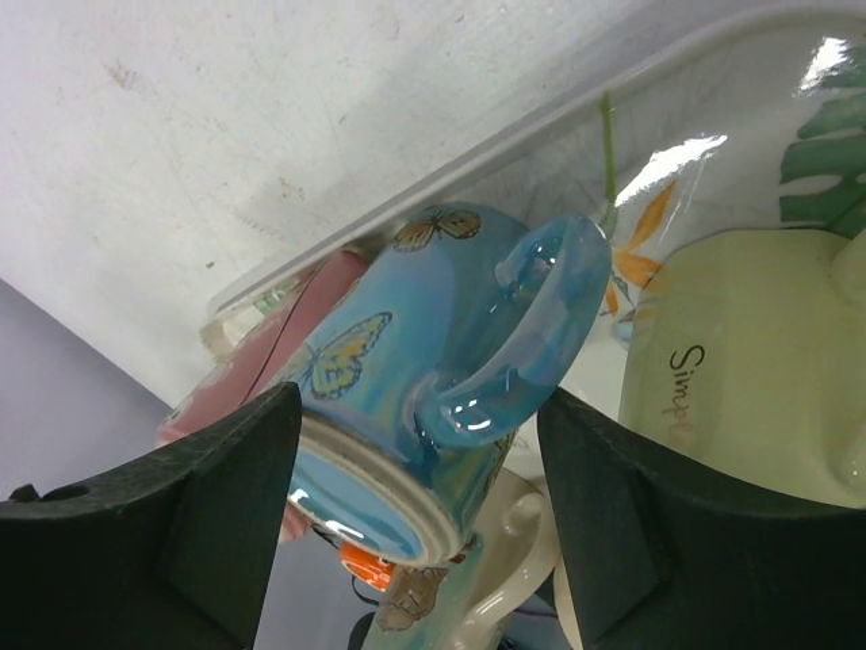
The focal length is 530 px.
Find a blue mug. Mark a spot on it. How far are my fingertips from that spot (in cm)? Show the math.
Where the fingertips would meet: at (419, 390), depth ≈ 14.9 cm
Blue mug: at (464, 324), depth ≈ 17.0 cm
Forward = object depth - fingertip depth = 17.0 - 14.9 = 2.1 cm
Right of the fingertips ≈ 1.4 cm
Down from the fingertips ≈ -1.8 cm
Straight-line distance = √(forward² + right² + down²) = √(2.1² + 1.4² + (-1.8)²) = 3.1 cm
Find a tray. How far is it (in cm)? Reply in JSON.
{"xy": [735, 132], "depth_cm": 15.1}
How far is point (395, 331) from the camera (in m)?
0.168
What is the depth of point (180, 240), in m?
0.350
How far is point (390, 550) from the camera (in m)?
0.181
